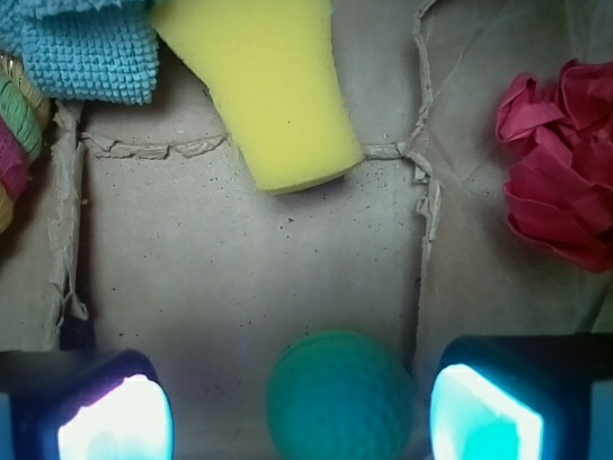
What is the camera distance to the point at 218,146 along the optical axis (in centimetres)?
11.6

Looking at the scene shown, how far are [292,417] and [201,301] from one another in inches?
1.86

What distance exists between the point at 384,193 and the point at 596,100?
60mm

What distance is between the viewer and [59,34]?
0.083m

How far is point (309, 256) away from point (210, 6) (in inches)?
2.92

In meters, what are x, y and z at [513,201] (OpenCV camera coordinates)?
(0.053, -0.007, 0.095)

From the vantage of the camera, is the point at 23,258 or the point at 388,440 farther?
the point at 23,258

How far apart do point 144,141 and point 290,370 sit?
8.1 centimetres

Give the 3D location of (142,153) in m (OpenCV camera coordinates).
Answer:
(-0.051, -0.024, 0.113)

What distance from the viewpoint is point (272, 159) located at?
0.090 m

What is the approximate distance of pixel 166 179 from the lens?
0.379 ft

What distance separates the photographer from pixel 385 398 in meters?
0.089

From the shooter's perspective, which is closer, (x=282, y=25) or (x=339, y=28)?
(x=282, y=25)

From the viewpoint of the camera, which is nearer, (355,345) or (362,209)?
(355,345)

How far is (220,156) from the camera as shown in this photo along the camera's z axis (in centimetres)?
11.7

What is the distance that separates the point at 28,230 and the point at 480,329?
5.73 inches

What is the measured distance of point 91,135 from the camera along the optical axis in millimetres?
110

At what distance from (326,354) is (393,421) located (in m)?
0.023

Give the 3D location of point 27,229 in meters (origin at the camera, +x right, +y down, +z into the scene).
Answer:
(-0.088, 0.000, 0.110)

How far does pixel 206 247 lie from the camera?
117 mm

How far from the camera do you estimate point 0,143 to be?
0.091 meters
